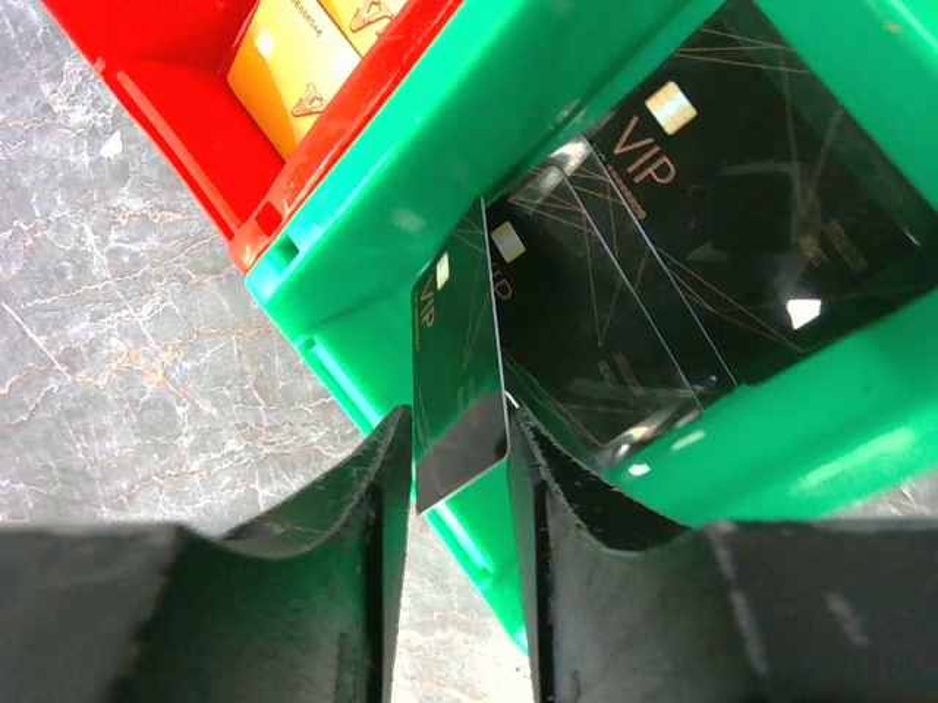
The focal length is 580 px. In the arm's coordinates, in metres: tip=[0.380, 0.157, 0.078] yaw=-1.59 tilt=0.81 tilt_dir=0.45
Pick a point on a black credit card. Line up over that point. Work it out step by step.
Black credit card: at (460, 421)
Spot straight below the gripper: (458, 421)
Error right in the image: about 0.002 m
Error up in the image: about 0.002 m
Image right, in the arm's axes = (cos(yaw), sin(yaw)) = (cos(-1.59), sin(-1.59)) = (-0.019, -1.000)
Image up, in the arm's axes = (-sin(yaw), cos(yaw)) = (1.000, -0.019)
Move = error right * image right + error up * image up = 0.002 * (-0.019, -1.000) + 0.002 * (1.000, -0.019) = (0.002, -0.002) m
New position = tip + move = (0.380, 0.157) + (0.002, -0.002) = (0.382, 0.155) m
Length of the move = sqrt(0.002^2 + (-0.002)^2) = 0.003 m
Lined up already (within 0.02 m)? 0.003 < 0.02, so yes
